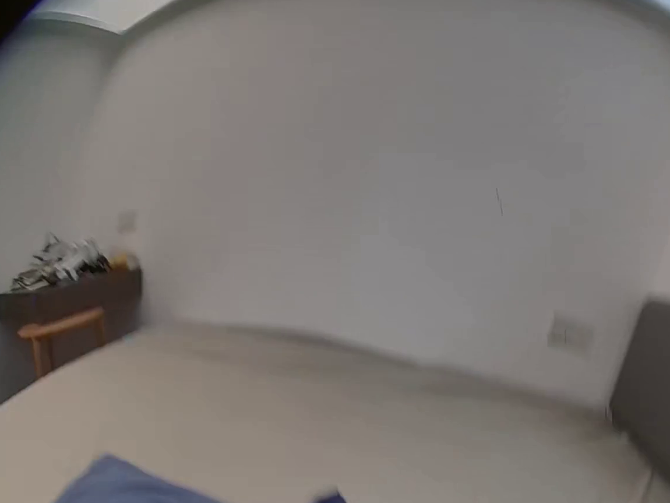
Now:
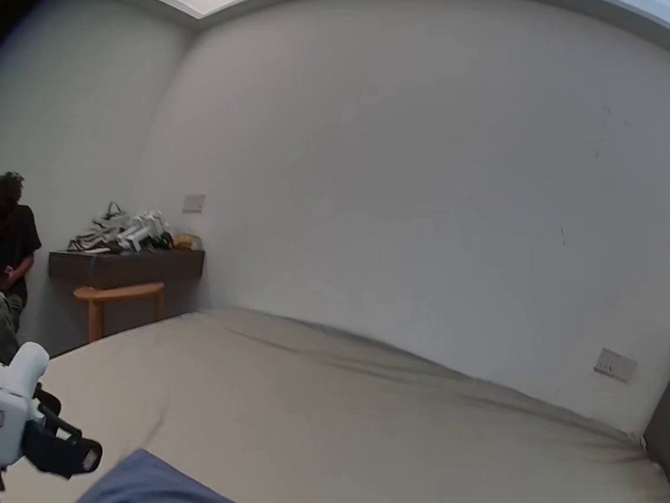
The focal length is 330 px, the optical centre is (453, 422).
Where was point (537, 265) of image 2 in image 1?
[477, 239]
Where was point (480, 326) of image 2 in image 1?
[423, 309]
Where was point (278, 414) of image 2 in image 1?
[208, 430]
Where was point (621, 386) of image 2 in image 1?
[580, 353]
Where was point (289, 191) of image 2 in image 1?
[218, 195]
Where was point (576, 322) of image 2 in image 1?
[524, 293]
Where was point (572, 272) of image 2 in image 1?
[515, 242]
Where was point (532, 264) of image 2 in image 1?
[471, 239]
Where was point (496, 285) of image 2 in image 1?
[435, 265]
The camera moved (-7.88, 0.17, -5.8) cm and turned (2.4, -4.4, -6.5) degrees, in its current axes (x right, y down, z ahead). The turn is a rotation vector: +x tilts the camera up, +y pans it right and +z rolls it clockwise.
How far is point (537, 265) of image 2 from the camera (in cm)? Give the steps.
Match in image 1: (477, 239)
Lens distortion: too large to triangulate
Depth by eye ~ 113.6 cm
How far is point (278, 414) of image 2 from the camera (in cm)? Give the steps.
Match in image 1: (208, 430)
Lens distortion: too large to triangulate
Depth by eye ~ 66.3 cm
